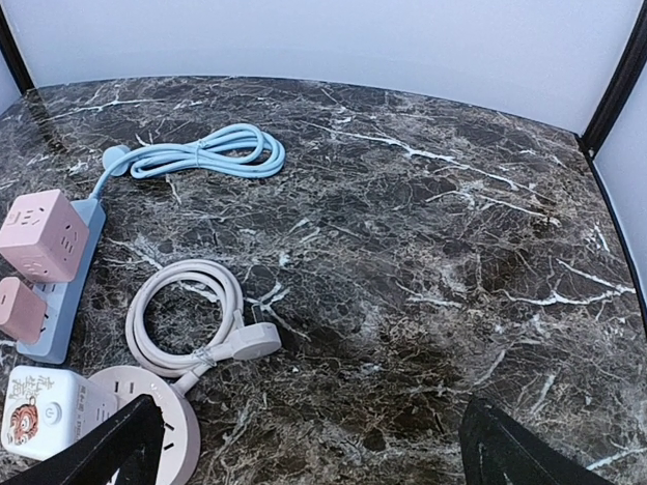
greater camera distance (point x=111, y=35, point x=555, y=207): Point x=111, y=35.
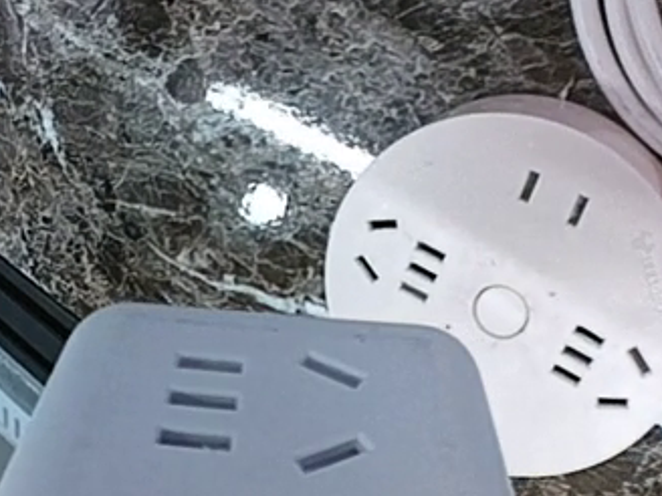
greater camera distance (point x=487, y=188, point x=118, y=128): Point x=118, y=128.
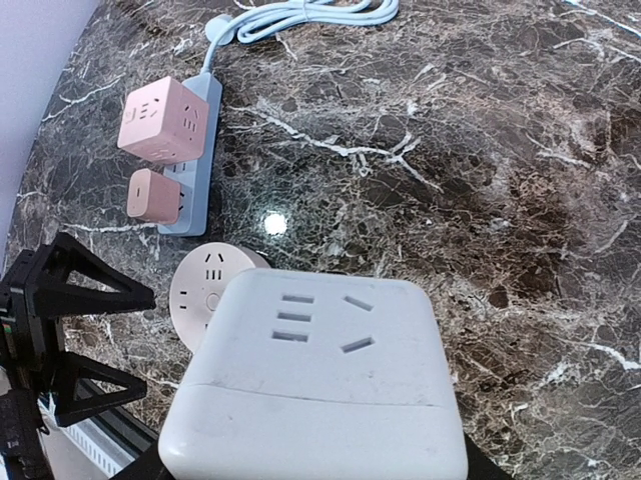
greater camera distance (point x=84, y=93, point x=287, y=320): Point x=84, y=93.
